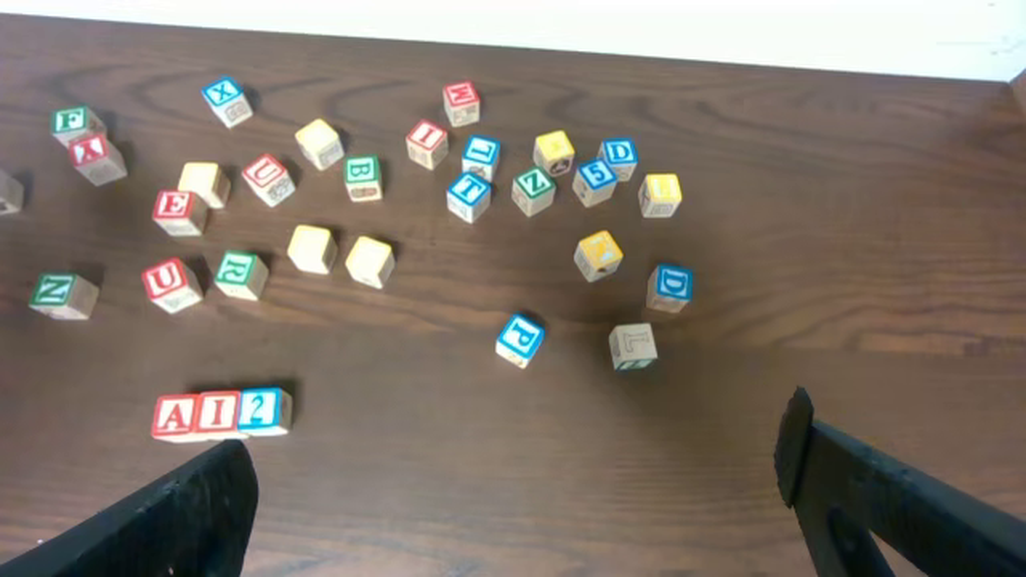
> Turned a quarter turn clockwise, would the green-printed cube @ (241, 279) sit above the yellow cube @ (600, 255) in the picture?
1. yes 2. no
1.
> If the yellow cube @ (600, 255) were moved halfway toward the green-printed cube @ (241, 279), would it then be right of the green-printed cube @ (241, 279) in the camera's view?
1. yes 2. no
1.
